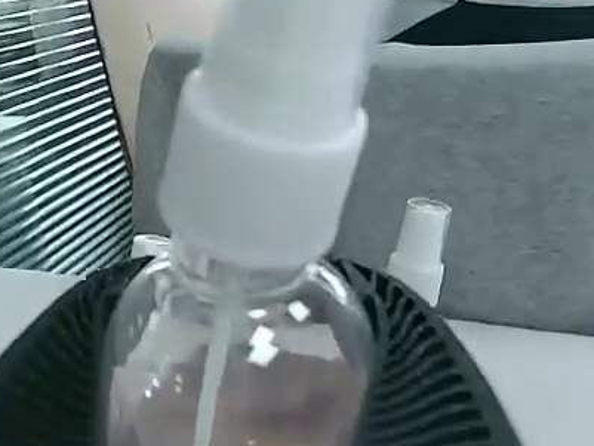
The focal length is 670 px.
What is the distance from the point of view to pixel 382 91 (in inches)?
19.72

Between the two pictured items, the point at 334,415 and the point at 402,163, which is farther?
the point at 402,163

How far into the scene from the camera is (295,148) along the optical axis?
0.089 m

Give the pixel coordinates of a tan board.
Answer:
(154, 33)

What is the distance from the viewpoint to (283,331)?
0.349ft

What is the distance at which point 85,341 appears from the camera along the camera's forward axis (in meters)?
0.105

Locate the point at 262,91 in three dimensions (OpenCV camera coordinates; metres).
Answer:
(-0.004, -0.017, 0.086)

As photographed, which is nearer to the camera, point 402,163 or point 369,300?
point 369,300

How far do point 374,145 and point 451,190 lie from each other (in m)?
0.067

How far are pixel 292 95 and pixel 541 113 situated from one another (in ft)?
1.429

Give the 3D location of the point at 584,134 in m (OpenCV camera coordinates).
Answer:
(0.200, -0.063, 0.481)

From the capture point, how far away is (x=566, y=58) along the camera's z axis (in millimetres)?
467

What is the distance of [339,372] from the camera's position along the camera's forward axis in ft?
0.360

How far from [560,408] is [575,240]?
12.9cm

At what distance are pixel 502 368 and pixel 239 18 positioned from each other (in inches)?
17.52

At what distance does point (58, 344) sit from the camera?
0.102 m

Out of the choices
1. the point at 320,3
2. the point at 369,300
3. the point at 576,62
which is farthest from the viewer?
the point at 576,62

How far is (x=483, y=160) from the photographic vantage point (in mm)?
503
